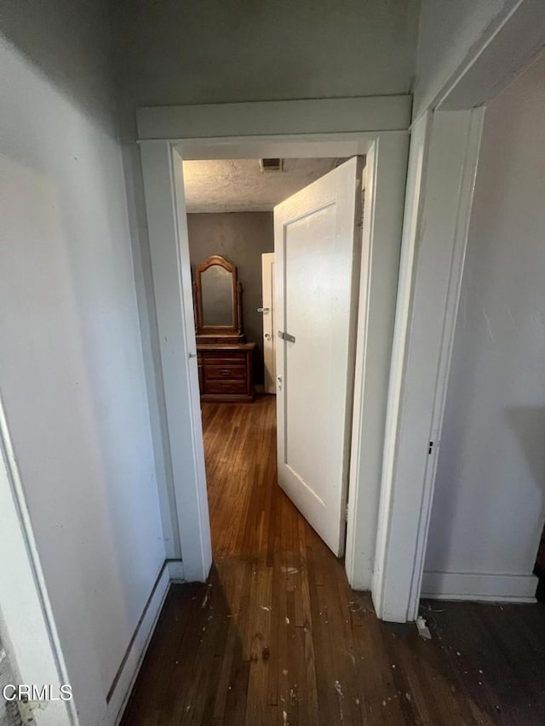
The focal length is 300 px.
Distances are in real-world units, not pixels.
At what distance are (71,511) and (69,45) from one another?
4.16 feet

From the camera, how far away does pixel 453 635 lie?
1254 millimetres

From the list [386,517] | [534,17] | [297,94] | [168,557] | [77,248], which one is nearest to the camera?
[534,17]

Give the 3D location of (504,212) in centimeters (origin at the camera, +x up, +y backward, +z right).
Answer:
(52, -102, 80)

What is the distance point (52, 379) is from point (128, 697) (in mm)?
1195

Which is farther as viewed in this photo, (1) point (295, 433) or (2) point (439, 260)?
(1) point (295, 433)

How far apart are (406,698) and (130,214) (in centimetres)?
202

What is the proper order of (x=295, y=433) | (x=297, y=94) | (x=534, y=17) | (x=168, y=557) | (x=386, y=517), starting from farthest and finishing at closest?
(x=295, y=433)
(x=168, y=557)
(x=386, y=517)
(x=297, y=94)
(x=534, y=17)

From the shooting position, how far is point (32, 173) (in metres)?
0.70

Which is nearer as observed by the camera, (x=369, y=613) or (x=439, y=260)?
(x=439, y=260)

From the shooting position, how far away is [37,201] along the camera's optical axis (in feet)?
2.33

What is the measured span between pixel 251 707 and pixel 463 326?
1.56 meters

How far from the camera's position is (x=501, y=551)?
1.33 metres

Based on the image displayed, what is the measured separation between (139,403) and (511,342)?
1450mm

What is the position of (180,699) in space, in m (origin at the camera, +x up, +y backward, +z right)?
(-1.20, -1.07, -0.33)

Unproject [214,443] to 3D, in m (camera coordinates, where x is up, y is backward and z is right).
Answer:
(-0.76, -2.79, -0.55)

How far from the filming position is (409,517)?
116 centimetres

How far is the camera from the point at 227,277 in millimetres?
3666

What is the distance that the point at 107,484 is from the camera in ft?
3.19

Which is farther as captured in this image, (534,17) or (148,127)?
(148,127)

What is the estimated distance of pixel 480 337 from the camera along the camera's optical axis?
1.12 meters

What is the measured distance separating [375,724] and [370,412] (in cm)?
103

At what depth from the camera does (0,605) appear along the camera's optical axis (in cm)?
72
